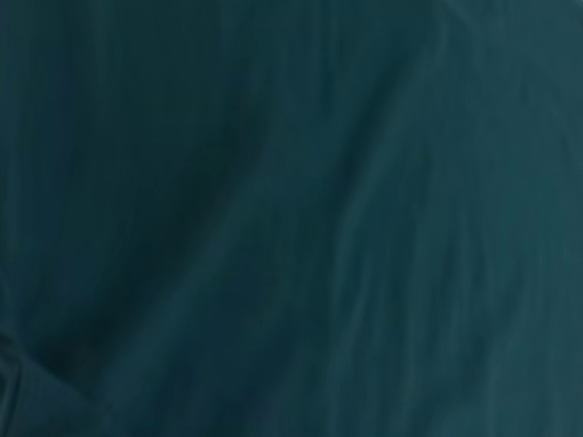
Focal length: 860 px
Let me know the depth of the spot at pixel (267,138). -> 371 mm.
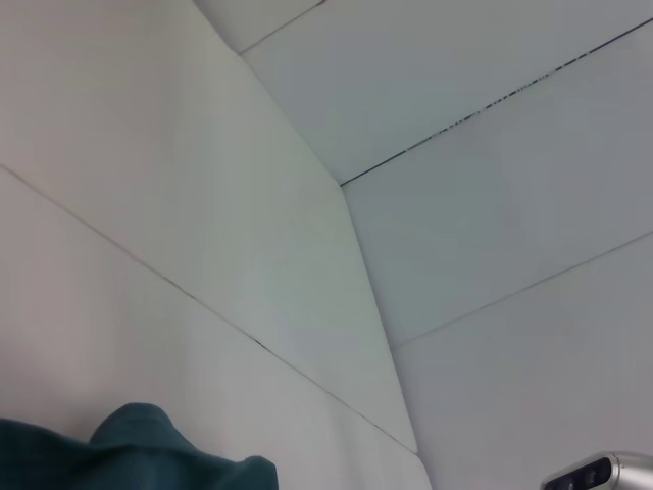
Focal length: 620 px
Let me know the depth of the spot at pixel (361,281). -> 1119 mm.
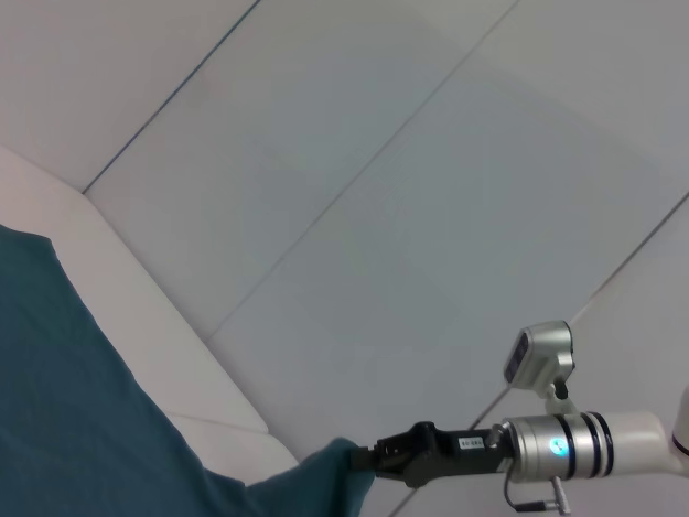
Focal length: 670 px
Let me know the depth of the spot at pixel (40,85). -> 1021 mm.
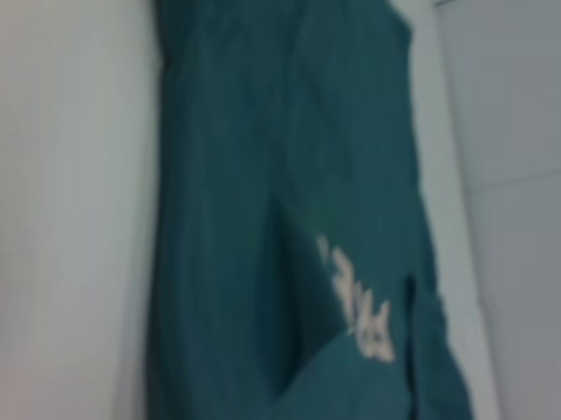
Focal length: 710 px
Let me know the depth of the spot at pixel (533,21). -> 1196 mm.
